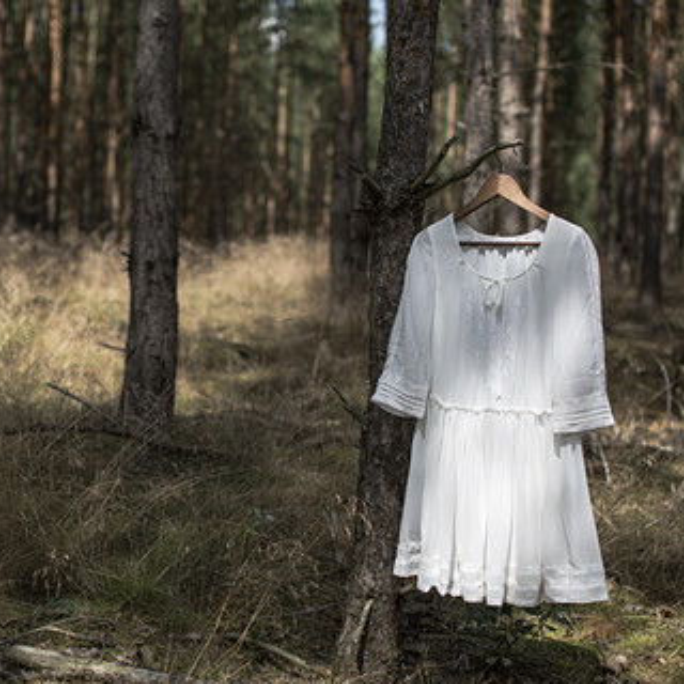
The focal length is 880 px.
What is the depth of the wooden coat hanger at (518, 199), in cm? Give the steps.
Endpoints: (453, 214), (550, 214)
Real size ≈ 29.3 cm
Size in pixels = 550 − 453 = 97 px
Distance from the camera = focal length × real size ÷ size in pixels = 880 × 29.3 ÷ 97 = 265.8 cm
